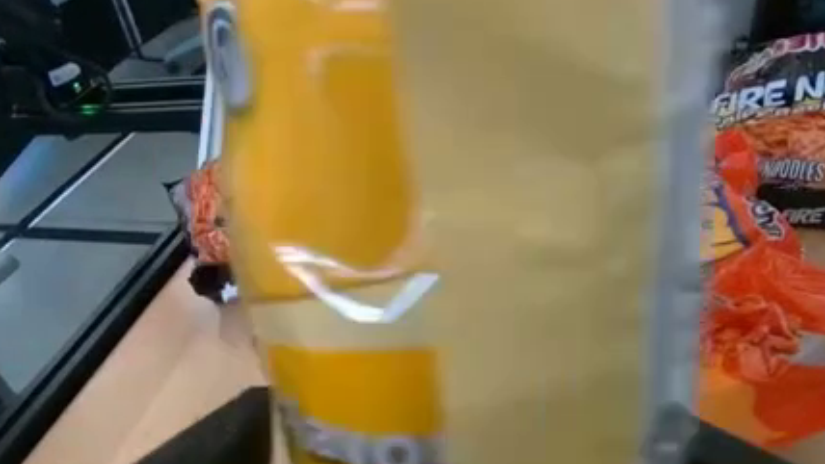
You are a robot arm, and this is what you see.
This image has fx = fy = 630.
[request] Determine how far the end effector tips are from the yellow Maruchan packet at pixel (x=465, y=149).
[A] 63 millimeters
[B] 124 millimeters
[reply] [A] 63 millimeters
